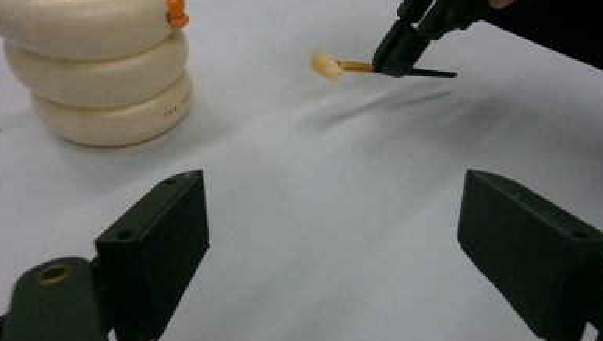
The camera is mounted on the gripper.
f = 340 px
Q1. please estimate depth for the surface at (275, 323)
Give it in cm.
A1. 16.6 centimeters.

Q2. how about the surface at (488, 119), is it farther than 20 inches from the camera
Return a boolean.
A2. False

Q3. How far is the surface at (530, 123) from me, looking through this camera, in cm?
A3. 32.0 centimeters.

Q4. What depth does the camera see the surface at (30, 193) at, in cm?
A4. 19.5 centimeters.

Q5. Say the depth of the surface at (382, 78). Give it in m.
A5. 0.340 meters.

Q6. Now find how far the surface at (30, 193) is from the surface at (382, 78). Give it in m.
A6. 0.298 meters.

